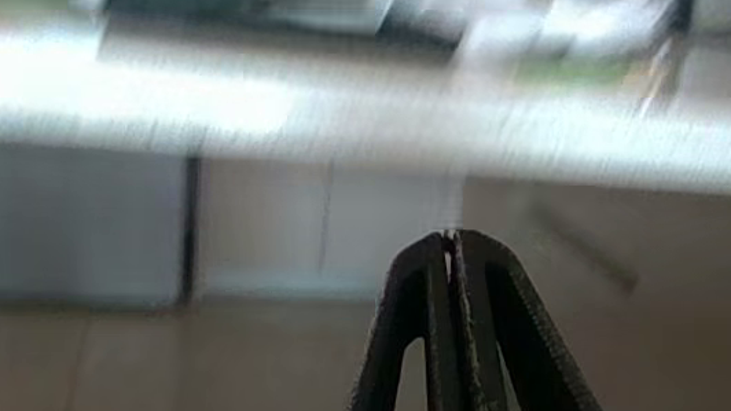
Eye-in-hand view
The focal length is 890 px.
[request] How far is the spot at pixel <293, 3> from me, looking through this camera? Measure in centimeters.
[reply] About 74 centimeters.
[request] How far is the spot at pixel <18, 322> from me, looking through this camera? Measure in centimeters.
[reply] About 209 centimeters.
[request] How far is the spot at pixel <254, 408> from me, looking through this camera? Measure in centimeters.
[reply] About 184 centimeters.
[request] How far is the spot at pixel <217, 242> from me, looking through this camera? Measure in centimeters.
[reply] About 240 centimeters.
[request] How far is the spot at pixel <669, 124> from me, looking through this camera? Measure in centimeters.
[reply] About 50 centimeters.
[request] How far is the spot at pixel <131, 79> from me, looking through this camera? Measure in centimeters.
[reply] About 44 centimeters.
